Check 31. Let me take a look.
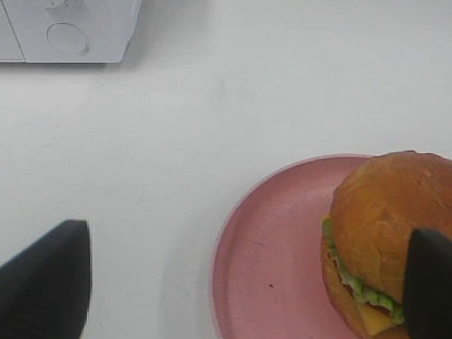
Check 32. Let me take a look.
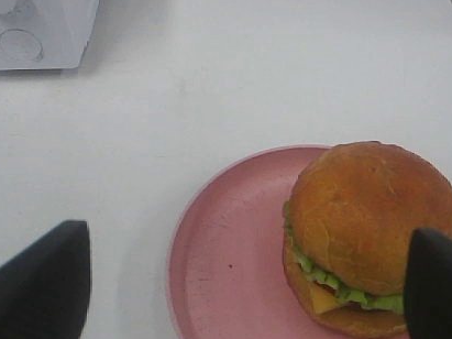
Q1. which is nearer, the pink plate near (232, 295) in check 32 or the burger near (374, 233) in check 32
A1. burger

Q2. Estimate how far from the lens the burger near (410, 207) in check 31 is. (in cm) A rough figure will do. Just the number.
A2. 30

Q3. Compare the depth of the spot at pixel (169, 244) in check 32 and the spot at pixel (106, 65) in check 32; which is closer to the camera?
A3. spot at pixel (169, 244) in check 32

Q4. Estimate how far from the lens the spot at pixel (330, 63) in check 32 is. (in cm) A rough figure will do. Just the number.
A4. 54

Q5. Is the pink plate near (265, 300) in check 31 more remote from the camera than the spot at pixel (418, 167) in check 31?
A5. Yes.

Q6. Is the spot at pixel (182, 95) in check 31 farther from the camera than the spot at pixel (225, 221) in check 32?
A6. Yes.

